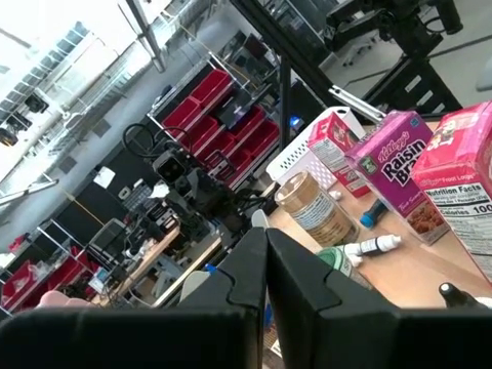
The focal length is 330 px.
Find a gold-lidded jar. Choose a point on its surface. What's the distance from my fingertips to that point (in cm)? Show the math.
Where the fingertips would meet: at (267, 245), depth ≈ 11.0 cm
Gold-lidded jar: at (302, 199), depth ≈ 42.1 cm
Forward = object depth - fingertip depth = 42.1 - 11.0 = 31.1 cm
Right of the fingertips ≈ 7.4 cm
Down from the fingertips ≈ -0.4 cm
Straight-line distance = sqrt(forward^2 + right^2 + down^2) = sqrt(31.1^2 + 7.4^2 + (-0.4)^2) = 32.0 cm
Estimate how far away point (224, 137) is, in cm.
425.2
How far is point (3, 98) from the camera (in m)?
3.618
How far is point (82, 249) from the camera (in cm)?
429.8
